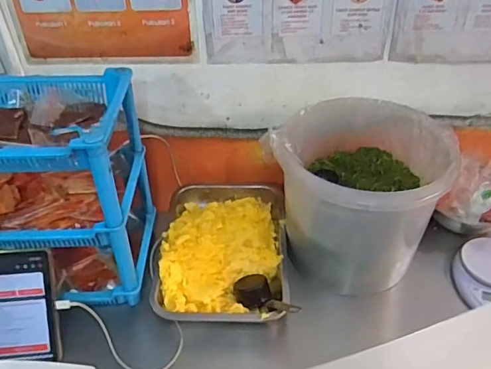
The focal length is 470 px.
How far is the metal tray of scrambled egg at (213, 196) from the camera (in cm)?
80.1
